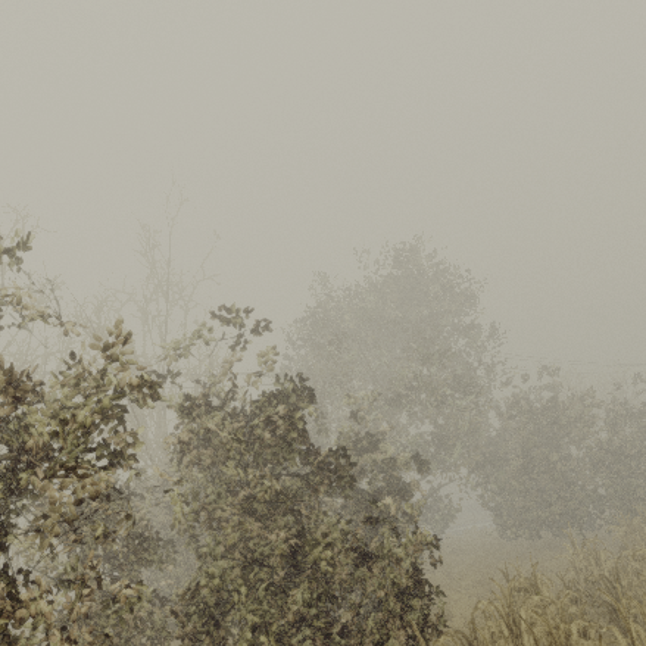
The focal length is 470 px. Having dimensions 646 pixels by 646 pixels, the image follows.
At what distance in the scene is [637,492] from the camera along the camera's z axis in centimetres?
1944

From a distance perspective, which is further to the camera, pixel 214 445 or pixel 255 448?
pixel 214 445

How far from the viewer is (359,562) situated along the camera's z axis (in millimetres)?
7045

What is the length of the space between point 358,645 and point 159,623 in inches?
141

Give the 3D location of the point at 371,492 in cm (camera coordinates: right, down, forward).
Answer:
(107, 392, 1072)

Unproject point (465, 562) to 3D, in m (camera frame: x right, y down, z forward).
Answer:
(5.84, 10.04, 19.67)

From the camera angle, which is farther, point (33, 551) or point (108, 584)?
point (108, 584)

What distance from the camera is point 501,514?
21.7 metres

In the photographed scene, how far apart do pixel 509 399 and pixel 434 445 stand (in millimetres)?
4675

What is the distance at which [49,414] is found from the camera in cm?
438

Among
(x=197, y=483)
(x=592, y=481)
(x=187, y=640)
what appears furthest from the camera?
(x=592, y=481)

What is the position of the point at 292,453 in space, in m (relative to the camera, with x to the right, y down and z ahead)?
(-0.48, 1.99, 6.95)

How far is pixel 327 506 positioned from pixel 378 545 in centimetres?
480

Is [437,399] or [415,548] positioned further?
[437,399]

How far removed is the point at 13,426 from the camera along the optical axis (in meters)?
3.69

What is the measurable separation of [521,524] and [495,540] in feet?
18.9

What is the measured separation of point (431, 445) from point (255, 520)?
13410 mm

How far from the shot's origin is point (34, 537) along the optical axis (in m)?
3.64

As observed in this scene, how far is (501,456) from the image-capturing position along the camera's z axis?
21.4m

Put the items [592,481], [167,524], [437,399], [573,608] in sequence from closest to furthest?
[573,608]
[167,524]
[437,399]
[592,481]

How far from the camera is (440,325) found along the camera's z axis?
68.6 ft

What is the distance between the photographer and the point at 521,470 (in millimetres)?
19550

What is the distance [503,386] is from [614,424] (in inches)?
171
